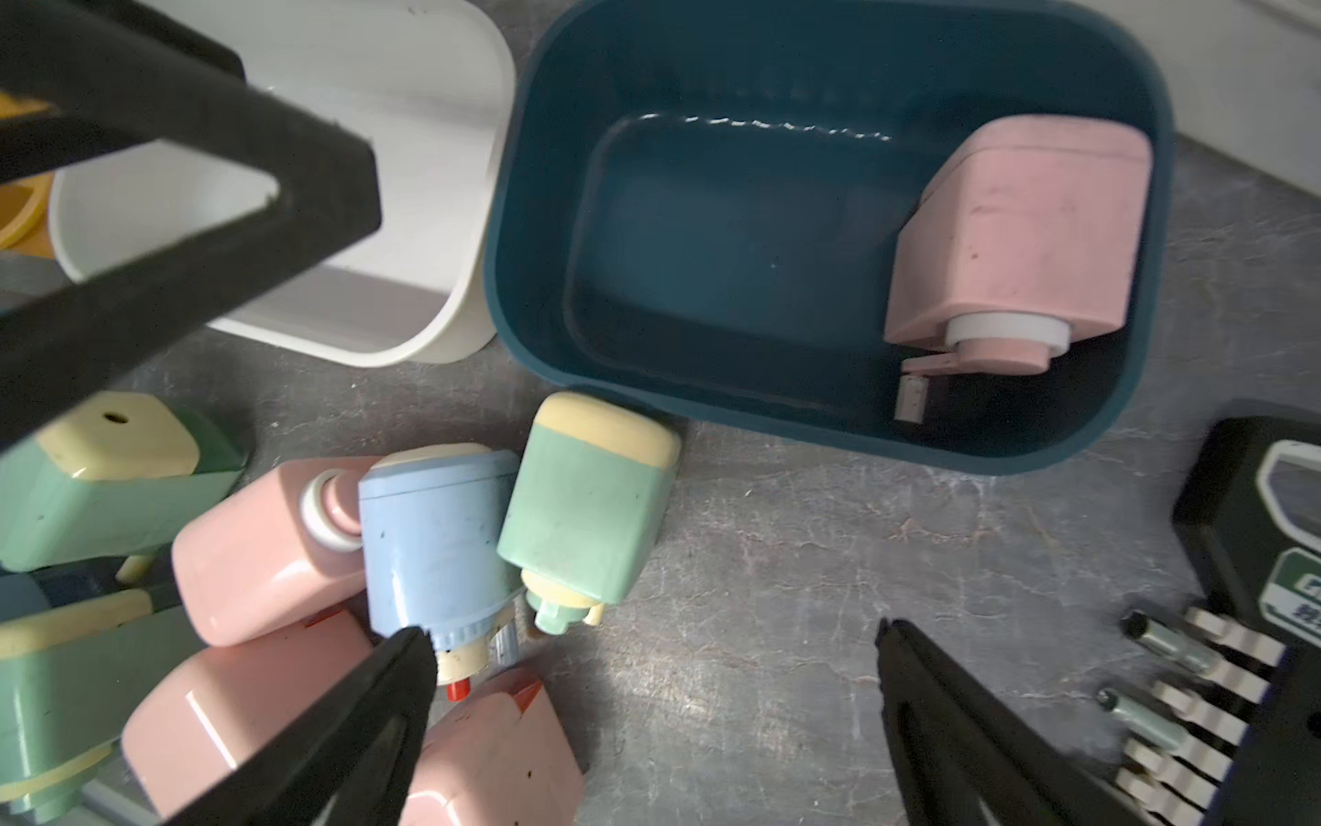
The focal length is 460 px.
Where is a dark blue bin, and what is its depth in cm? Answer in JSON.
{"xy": [731, 139], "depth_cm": 24.6}
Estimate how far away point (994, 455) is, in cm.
16.0
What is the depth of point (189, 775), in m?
0.185
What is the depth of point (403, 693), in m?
0.088
